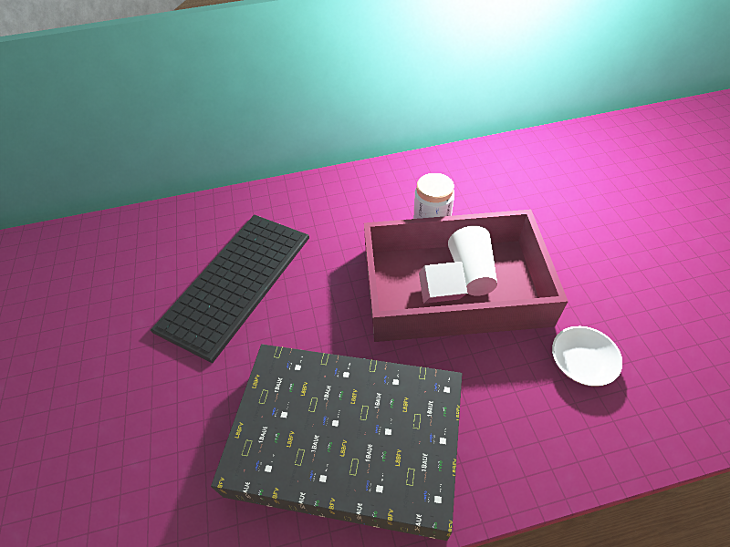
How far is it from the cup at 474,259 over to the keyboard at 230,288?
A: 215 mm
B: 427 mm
B

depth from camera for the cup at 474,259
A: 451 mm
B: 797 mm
B

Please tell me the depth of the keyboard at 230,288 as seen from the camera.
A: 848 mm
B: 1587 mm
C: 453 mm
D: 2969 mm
A

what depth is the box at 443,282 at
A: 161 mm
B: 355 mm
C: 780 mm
C

